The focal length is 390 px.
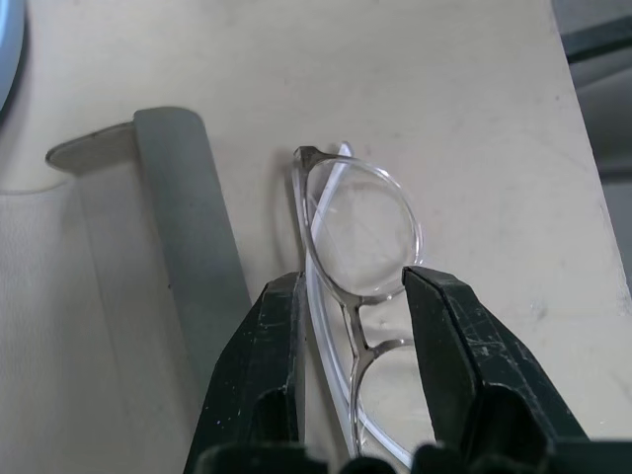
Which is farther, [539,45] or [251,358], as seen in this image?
[539,45]

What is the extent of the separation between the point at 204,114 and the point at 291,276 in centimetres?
7.6

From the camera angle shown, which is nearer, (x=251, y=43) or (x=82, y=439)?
(x=82, y=439)

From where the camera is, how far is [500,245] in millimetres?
140

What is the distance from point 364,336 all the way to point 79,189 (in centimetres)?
11.4

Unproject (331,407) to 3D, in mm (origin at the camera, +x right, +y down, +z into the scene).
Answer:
(5, 53, 122)

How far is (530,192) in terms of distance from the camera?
142mm

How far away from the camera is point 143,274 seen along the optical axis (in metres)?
0.13

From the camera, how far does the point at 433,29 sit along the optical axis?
0.15 m

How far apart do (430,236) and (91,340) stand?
0.12m

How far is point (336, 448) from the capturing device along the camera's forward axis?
120 millimetres

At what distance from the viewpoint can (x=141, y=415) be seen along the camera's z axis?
125mm

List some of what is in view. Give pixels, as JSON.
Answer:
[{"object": "glasses", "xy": [360, 238]}]

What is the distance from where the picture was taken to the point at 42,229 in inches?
5.41

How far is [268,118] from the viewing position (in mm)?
148

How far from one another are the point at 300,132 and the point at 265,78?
0.088 ft

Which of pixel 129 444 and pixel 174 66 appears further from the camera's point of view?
pixel 174 66

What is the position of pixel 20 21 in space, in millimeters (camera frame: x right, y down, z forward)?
(-115, -85, 150)
